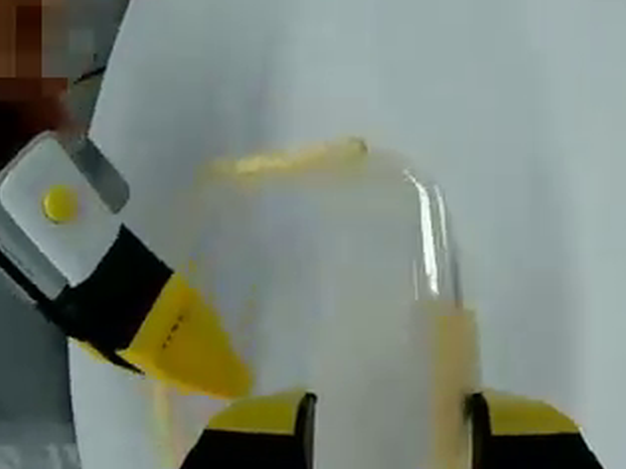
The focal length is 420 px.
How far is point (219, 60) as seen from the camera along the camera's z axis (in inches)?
10.84

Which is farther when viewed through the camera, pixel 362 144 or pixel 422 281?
pixel 362 144

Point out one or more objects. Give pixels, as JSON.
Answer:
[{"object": "clear container", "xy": [328, 344]}]

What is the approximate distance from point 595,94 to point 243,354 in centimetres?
24.0

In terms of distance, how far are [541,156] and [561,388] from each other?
0.381 ft

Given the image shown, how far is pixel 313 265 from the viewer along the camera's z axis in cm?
21.8

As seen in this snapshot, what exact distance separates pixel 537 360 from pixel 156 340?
0.161m

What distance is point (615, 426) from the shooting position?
0.147 meters

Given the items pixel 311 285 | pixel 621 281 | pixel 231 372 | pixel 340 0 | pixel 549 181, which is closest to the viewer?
pixel 231 372

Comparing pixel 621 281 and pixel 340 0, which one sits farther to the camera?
pixel 340 0

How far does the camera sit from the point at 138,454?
0.236 meters

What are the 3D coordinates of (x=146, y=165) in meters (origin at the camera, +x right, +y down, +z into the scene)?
(-0.119, -0.046, 0.278)

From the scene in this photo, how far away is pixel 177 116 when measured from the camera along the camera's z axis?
0.909 ft

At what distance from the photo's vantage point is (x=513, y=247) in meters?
0.183

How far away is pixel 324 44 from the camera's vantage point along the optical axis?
9.67 inches

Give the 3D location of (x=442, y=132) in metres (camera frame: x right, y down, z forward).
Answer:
(0.067, -0.054, 0.208)

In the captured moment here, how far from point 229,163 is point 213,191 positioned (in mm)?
19

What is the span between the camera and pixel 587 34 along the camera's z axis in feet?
0.612
